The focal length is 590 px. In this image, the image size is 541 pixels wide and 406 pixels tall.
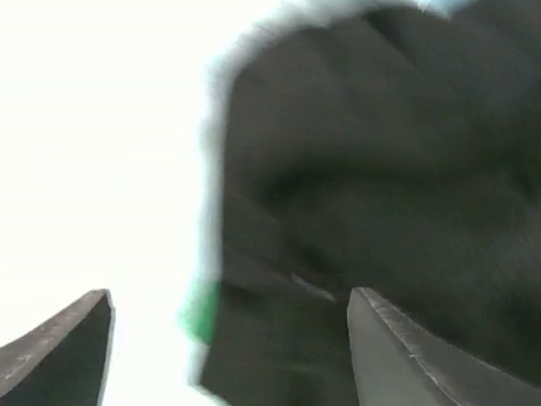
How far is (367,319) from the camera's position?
12.8cm

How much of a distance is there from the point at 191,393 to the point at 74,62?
9.21 inches

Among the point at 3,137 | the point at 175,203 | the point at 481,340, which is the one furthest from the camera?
the point at 3,137

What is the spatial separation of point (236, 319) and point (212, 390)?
0.123 feet

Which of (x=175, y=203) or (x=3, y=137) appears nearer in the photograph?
(x=175, y=203)

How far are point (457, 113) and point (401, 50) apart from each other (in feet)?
0.11

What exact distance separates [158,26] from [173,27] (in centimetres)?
1.2

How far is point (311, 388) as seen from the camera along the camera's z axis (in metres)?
0.25

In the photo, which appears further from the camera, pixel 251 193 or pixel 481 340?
pixel 251 193

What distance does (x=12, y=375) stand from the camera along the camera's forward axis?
0.294ft

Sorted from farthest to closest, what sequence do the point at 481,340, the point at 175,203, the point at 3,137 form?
the point at 3,137
the point at 175,203
the point at 481,340

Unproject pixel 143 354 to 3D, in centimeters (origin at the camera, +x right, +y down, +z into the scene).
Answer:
(-7.8, 9.3, 35.7)

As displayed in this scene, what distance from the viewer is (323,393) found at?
24.6cm

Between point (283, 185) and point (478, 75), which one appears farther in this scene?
point (283, 185)

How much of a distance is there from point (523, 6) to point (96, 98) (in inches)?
10.62

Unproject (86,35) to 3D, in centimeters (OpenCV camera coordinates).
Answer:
(-12.6, -11.4, 40.3)

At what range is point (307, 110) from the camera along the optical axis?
22.9 centimetres

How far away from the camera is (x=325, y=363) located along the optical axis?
244mm

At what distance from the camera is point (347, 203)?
0.23m

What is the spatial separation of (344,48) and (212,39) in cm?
14.8

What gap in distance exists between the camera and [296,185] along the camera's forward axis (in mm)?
234

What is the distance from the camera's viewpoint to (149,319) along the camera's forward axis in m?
0.36

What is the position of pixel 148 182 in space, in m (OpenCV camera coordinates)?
(-0.077, -0.013, 0.370)
